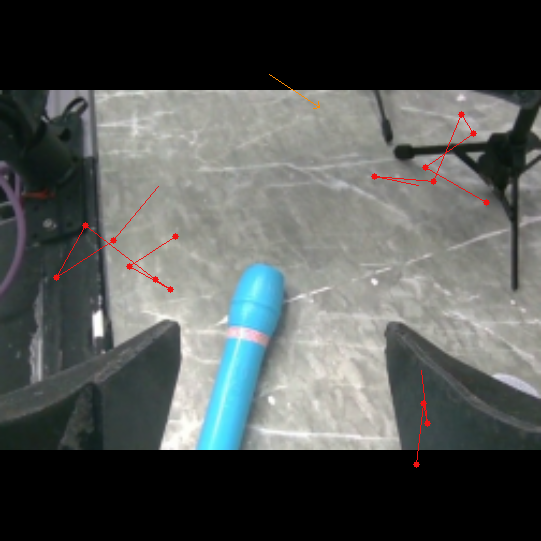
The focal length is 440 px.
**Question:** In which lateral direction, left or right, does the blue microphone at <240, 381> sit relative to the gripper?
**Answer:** left

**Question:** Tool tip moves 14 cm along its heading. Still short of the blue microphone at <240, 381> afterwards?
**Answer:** nope

